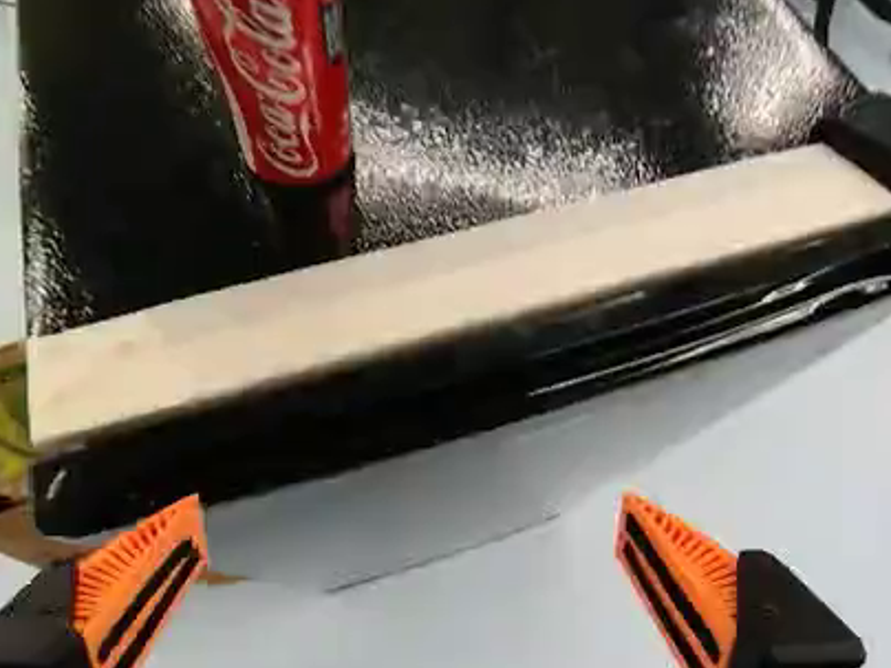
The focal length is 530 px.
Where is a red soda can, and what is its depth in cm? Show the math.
Pixel: (272, 40)
Edges: (203, 39), (343, 22)
Size in pixels = √((343 - 203)² + (39 - 22)²) = 141 px
Physical size ≈ 5.7 cm
Distance from the camera = focal length × physical size / size in pixels = 530 × 5.7 / 141 = 21.4 cm
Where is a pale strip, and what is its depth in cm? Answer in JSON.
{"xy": [473, 294], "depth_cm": 24.5}
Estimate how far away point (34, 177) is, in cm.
27.2
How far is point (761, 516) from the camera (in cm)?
100.8
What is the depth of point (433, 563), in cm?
96.9
